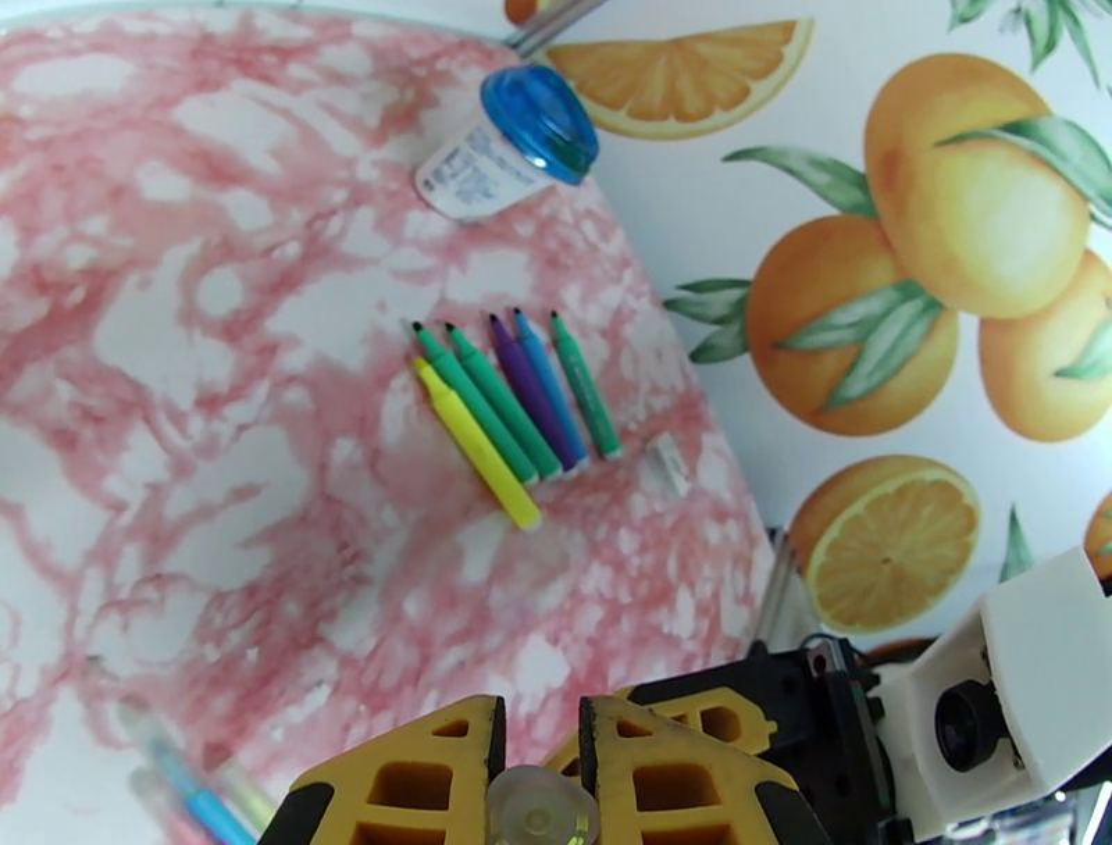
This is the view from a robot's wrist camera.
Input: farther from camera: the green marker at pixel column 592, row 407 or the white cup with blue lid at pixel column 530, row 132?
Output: green marker
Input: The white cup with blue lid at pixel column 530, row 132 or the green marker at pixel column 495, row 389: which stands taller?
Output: white cup with blue lid
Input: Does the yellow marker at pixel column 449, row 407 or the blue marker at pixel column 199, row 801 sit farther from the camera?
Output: yellow marker
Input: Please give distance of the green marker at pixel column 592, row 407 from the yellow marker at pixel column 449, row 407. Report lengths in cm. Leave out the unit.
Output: 14.8
